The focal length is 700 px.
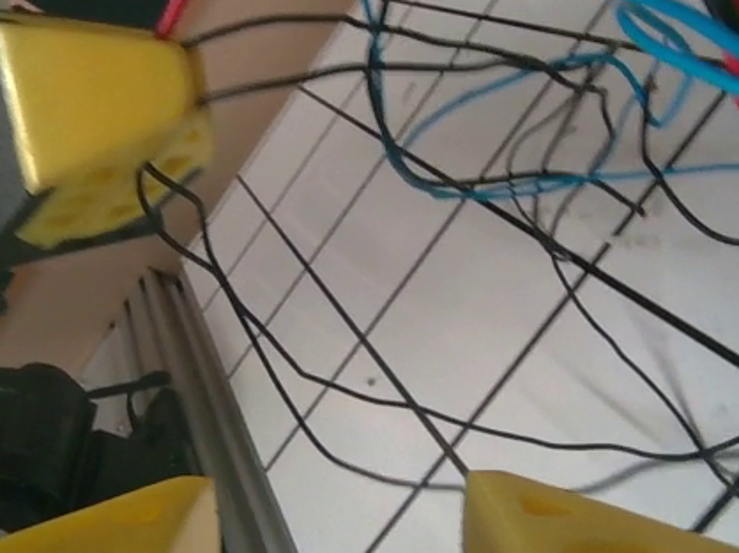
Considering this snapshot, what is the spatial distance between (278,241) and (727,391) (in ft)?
1.148

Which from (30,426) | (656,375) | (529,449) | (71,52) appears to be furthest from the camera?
(30,426)

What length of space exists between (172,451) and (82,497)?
0.275 ft

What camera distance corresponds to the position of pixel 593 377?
0.907 feet

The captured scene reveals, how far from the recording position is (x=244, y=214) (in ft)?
1.958

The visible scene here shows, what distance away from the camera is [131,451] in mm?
437

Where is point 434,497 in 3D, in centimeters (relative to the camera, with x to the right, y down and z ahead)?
(2.8, 9.6, 30.8)

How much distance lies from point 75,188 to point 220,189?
584 millimetres

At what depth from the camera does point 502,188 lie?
1.189 feet

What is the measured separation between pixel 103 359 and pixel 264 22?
0.374m

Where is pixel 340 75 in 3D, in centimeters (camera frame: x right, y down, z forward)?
(-2.4, -16.7, 57.2)

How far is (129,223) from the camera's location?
0.184 meters

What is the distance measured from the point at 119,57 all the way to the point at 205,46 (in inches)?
22.03

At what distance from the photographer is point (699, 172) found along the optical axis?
281mm

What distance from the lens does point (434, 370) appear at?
0.342 meters

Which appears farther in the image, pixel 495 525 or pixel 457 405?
pixel 457 405

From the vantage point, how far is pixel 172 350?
1.887 feet

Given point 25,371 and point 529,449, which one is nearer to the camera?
point 529,449

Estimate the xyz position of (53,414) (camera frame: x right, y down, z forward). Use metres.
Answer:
(-0.182, 0.079, 0.393)

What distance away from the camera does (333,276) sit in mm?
446

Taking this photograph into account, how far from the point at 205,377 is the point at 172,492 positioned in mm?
441

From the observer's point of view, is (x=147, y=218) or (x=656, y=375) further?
(x=656, y=375)

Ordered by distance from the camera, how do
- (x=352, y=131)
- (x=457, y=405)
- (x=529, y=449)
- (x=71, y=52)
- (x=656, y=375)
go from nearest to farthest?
(x=71, y=52) < (x=656, y=375) < (x=529, y=449) < (x=457, y=405) < (x=352, y=131)
